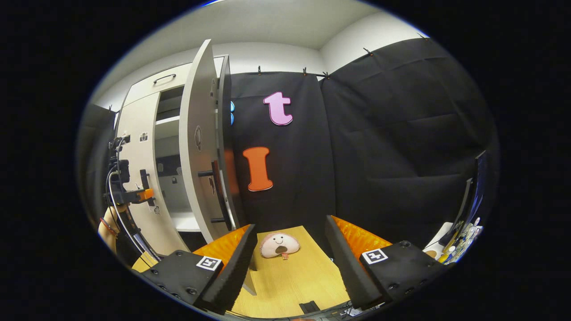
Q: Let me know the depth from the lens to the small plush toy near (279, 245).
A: 30.9 cm
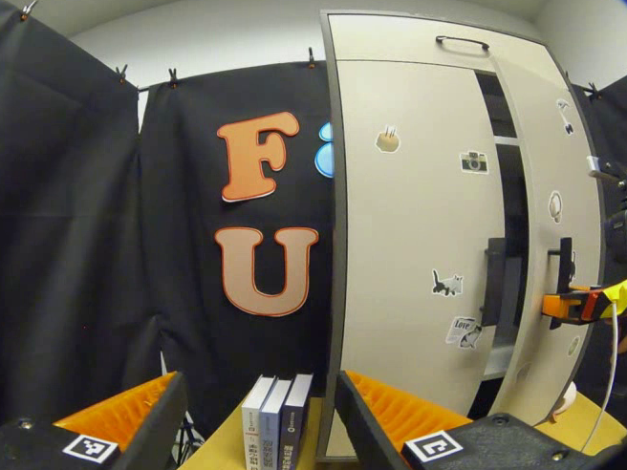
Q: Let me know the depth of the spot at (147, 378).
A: 82.3 cm
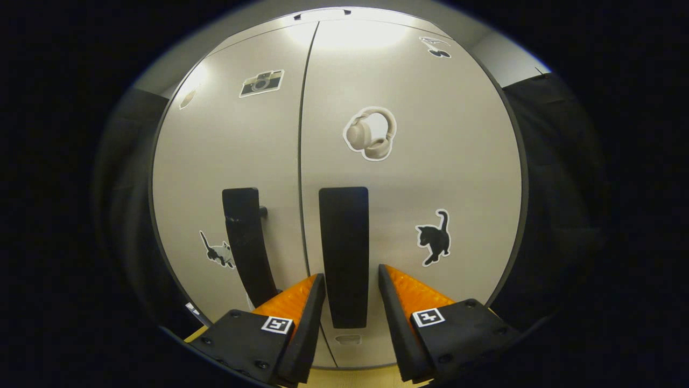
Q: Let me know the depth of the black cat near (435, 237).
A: 15.2 cm
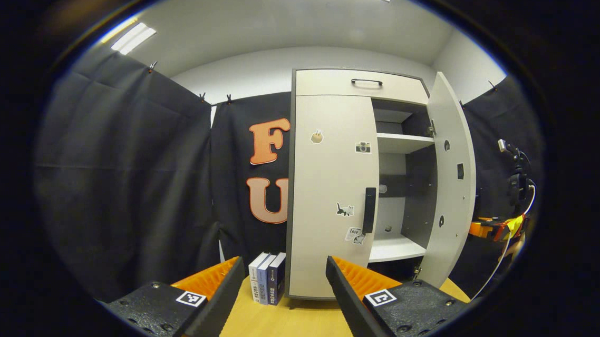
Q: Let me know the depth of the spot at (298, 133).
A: 51.2 cm
